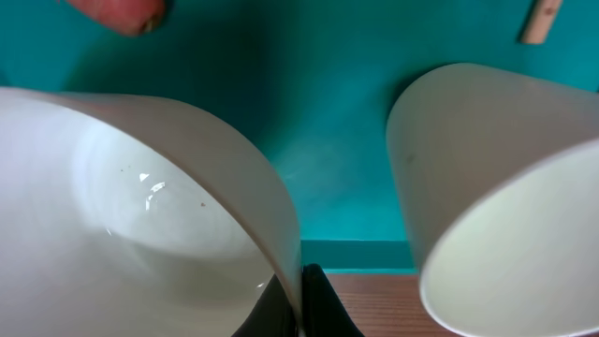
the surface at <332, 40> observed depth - 12.5 cm
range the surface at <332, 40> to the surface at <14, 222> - 13.9 cm
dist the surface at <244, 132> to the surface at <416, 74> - 8.3 cm
